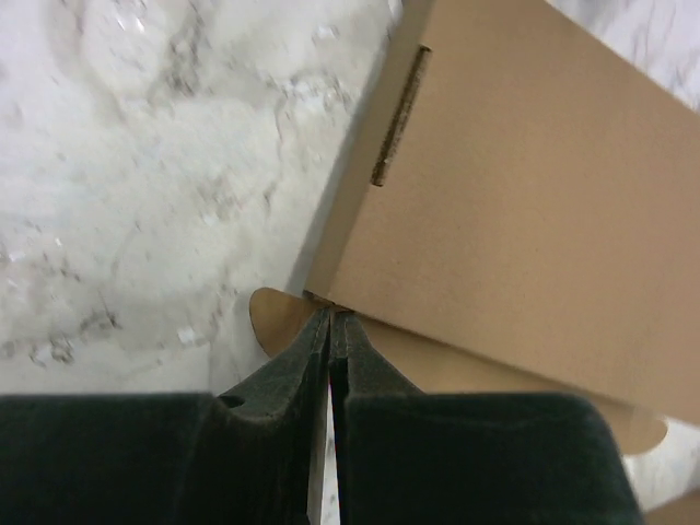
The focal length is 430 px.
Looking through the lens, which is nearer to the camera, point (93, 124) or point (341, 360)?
point (341, 360)

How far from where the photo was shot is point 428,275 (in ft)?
0.489

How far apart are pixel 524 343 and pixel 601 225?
0.058 metres

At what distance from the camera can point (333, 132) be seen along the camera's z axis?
16.9 centimetres

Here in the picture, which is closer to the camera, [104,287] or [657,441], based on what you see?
[104,287]

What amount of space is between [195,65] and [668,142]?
7.64 inches

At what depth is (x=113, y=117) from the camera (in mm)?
144

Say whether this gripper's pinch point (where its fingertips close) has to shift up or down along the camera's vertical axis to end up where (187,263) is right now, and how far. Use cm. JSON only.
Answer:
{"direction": "up", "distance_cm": 1.9}

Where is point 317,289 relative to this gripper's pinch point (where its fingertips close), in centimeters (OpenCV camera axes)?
(-0.5, -1.0, 0.2)

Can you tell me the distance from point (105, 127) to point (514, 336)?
0.164 metres

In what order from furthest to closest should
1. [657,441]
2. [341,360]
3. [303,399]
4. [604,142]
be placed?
[657,441] > [604,142] > [341,360] > [303,399]

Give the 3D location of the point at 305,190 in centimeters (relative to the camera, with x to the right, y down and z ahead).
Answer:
(-1.8, -2.9, 16.8)

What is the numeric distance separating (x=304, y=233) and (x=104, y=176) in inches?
2.84

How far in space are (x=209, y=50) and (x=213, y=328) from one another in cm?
10.0

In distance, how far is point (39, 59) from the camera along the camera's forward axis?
136 millimetres

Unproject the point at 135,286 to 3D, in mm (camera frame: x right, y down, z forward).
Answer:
(-77, 8, 152)

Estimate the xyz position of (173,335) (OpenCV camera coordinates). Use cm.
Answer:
(-6.6, 2.6, 15.8)

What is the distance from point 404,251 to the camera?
0.146 metres

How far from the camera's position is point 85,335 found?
149mm

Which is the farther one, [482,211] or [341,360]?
[482,211]

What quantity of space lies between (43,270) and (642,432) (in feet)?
0.949

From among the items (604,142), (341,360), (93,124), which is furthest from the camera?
(604,142)

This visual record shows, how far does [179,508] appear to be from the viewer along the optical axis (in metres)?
0.029

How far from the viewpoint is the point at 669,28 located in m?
0.218

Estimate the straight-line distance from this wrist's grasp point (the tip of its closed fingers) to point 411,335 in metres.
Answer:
0.042

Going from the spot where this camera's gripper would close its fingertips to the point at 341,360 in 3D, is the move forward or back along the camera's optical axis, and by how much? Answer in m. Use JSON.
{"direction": "back", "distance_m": 0.053}

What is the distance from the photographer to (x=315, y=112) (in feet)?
0.544
